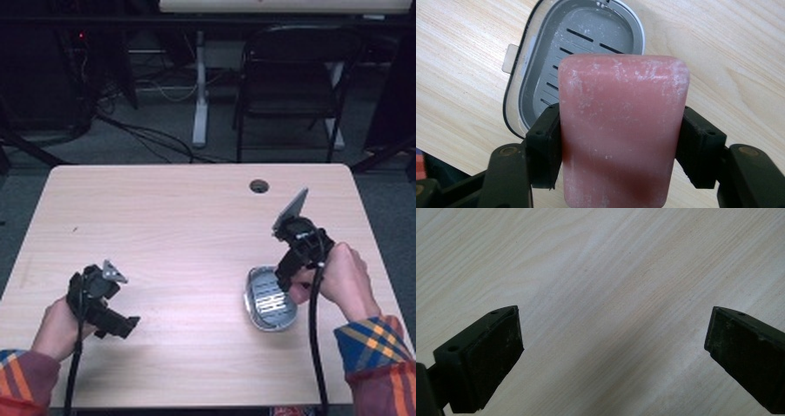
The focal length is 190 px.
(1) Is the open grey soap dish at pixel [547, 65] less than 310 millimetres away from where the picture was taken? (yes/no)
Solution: Yes
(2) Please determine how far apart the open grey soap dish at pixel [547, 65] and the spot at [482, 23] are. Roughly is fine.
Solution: Around 86 millimetres, point to point.
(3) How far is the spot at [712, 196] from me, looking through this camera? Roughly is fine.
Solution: It's about 217 millimetres away.
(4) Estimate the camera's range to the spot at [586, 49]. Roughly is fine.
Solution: 162 millimetres.
